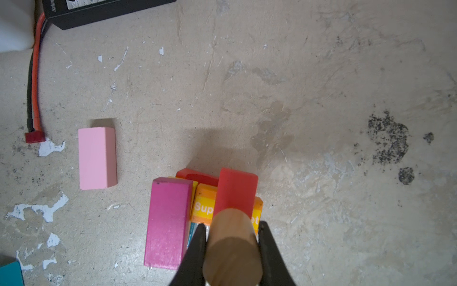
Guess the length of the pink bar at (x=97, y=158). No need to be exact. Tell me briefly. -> I'd say 0.06 meters.
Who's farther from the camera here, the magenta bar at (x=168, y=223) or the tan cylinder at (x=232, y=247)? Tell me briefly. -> That's the magenta bar.
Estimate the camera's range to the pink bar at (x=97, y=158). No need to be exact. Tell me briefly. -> 0.17 meters.
